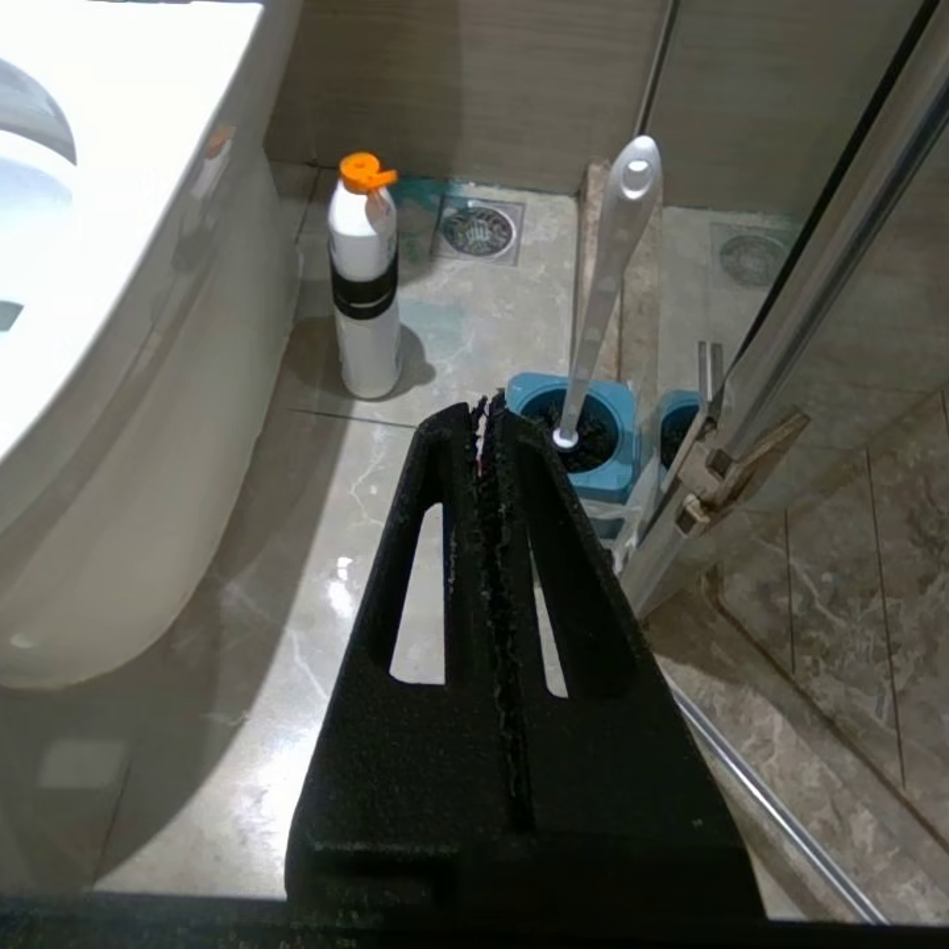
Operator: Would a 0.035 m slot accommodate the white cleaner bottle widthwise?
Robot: no
